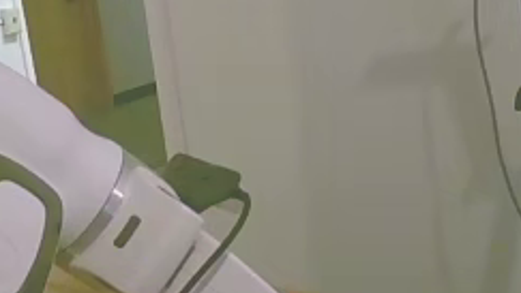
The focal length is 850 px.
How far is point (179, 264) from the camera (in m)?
0.51
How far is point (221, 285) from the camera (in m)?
0.50
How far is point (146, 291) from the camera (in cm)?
49.2
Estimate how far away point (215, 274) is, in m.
0.50
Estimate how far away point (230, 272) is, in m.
0.50
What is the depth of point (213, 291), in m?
0.50
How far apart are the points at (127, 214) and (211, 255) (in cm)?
5.9
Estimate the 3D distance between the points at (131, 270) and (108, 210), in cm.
4.6
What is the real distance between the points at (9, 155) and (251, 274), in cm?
15.8
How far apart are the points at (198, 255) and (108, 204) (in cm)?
6.5
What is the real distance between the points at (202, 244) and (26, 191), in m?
0.11
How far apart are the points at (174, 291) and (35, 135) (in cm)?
12.3
